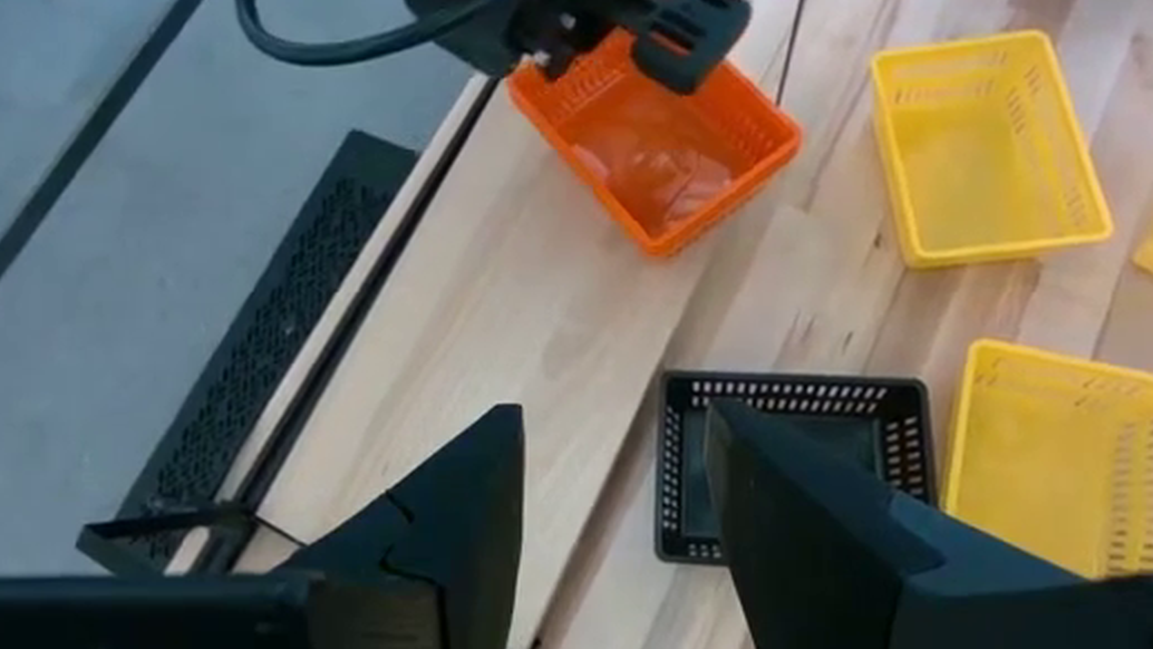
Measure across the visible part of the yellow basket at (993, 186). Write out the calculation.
Physical size ~ 12.0 cm
Opposite edges: (886, 168), (1078, 128)
Size in pixels = sqrt((1078 - 886)**2 + (168 - 128)**2) = 196 px
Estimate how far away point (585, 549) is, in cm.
47.2
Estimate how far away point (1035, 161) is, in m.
0.49
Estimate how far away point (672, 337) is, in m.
0.51
